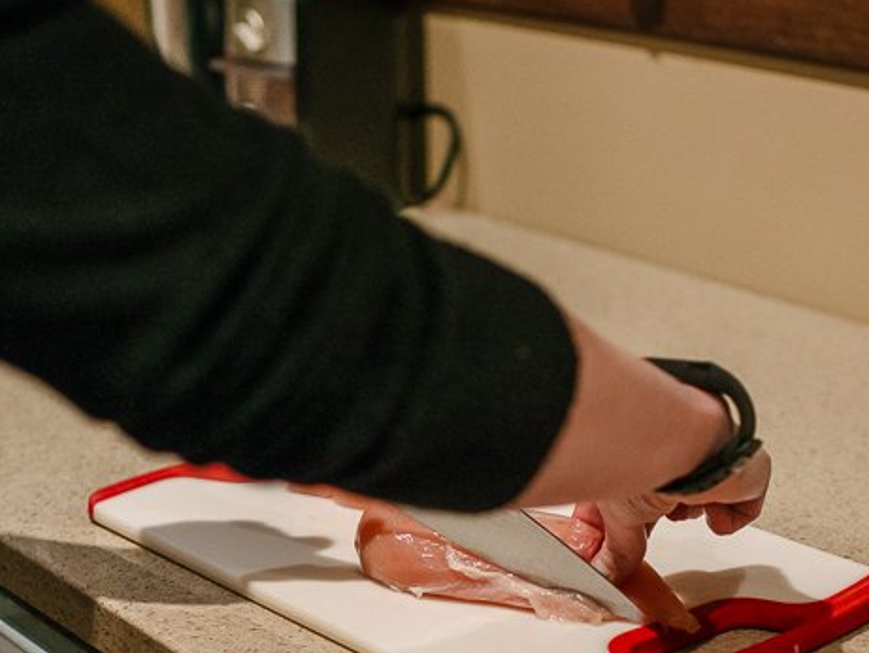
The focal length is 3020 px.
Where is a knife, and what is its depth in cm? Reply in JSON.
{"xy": [528, 552], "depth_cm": 126.3}
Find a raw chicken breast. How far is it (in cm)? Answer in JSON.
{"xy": [494, 584], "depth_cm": 130.7}
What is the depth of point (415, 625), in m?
1.284
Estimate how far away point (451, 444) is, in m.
1.042
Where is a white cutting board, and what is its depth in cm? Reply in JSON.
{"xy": [498, 636], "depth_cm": 127.3}
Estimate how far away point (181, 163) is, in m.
0.981
